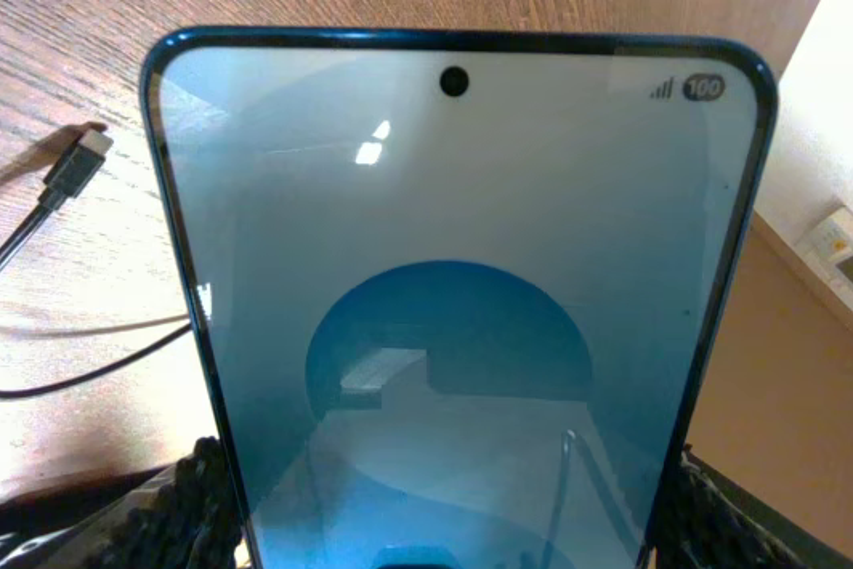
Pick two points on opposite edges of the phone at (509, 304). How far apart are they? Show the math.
Actual size ≈ 8.0 cm
Opposite edges: (188, 300), (720, 308)
Apparent size = √((720 - 188)² + (308 - 300)²) = 532 px
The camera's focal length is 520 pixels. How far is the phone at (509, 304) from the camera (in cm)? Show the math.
Distance = focal length × actual size / apparent size = 520 × 8.0 / 532 = 7.8 cm
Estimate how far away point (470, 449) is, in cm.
8.8
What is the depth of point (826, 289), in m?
0.78
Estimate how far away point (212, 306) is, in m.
0.08
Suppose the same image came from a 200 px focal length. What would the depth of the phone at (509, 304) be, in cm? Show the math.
Distance = focal length × actual size / apparent size = 200 × 8.0 / 532 = 3.0 cm
